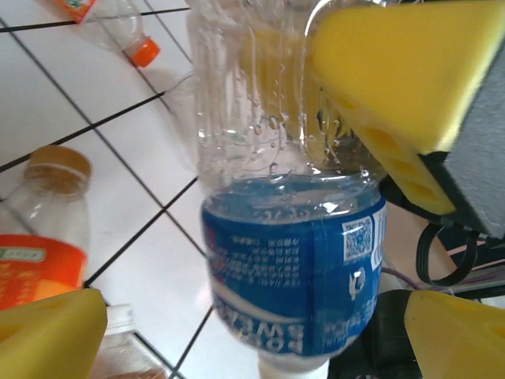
**Question:** If the orange label near (41, 268) were pushed to the blue-labelled bottle near (293, 208), would it move closer to the viewer or farther from the viewer?
Options: farther | closer
**Answer:** closer

**Question:** As seen in the frame, on which horizontal side of the fingertips is the brown cap near (51, 154)?
Options: right | left
**Answer:** left

**Question:** For the orange label near (41, 268) to reach the blue label near (295, 286), which depth direction relative to the camera is needed: farther or closer?
Options: closer | farther
**Answer:** closer

**Question:** The orange juice bottle near (44, 225) is the target. Which way does the blue label near (295, 286) have to move in the image to reach it, right or left?
Options: right | left
**Answer:** left

**Question:** With respect to the orange juice bottle near (44, 225), where is the blue label near (295, 286) in depth from the camera: closer or farther?
Options: closer | farther
**Answer:** closer

